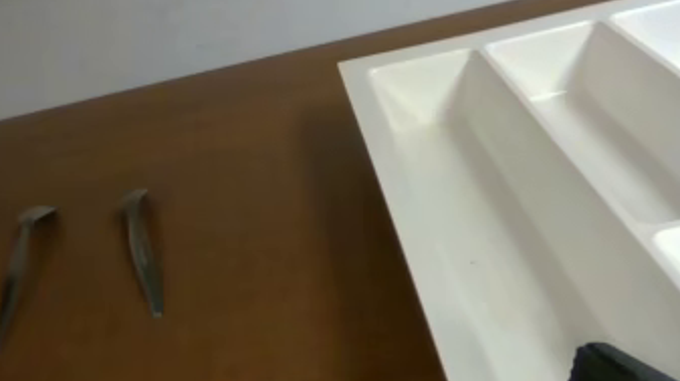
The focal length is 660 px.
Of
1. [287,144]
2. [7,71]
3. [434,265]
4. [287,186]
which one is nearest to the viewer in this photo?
[434,265]

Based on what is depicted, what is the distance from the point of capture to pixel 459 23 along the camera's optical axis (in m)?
0.599

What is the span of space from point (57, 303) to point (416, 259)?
0.223 m

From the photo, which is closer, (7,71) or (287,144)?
(287,144)

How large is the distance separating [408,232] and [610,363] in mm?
202

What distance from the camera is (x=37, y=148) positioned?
540 mm

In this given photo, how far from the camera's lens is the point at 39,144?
0.543 m

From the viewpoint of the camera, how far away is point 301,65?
582 mm

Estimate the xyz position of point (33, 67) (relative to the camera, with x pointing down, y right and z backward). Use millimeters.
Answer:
(-114, -285, -575)

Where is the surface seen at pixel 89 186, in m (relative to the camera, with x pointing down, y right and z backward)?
(-0.003, -0.187, -0.473)

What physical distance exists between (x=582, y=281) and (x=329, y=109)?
0.800 feet

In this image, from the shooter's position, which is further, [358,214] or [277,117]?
[277,117]

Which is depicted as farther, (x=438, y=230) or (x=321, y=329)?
(x=438, y=230)

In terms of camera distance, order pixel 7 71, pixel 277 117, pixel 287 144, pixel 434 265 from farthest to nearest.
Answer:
pixel 7 71 > pixel 277 117 > pixel 287 144 > pixel 434 265

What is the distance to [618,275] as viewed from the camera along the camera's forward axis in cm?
29.4

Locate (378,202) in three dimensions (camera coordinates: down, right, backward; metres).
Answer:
(0.007, 0.022, -0.403)

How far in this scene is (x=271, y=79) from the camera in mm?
569

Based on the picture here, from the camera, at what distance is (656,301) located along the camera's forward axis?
0.268m

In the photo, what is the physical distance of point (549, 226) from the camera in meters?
0.351

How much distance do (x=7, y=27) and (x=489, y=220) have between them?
449mm

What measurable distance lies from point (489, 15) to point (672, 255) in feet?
1.215

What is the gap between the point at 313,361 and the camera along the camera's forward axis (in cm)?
31.4

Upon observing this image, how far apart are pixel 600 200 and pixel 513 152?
0.095 meters
